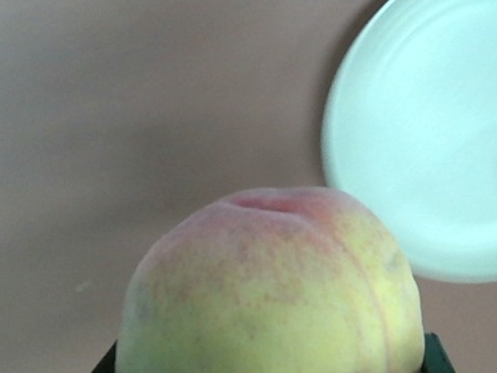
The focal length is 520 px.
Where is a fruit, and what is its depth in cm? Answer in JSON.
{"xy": [269, 352], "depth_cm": 10.3}
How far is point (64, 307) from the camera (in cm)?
39.1
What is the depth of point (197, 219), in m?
0.128
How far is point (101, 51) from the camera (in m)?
0.314
